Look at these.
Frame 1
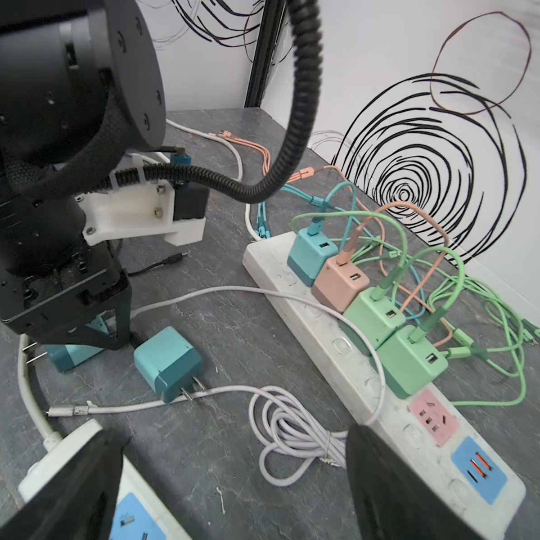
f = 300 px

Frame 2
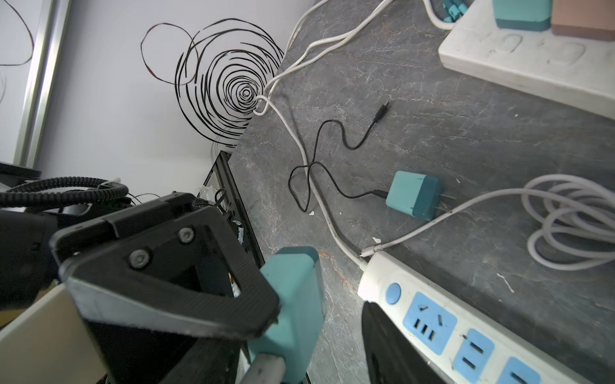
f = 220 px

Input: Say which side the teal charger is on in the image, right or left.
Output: Right
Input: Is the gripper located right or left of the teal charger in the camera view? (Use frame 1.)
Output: Right
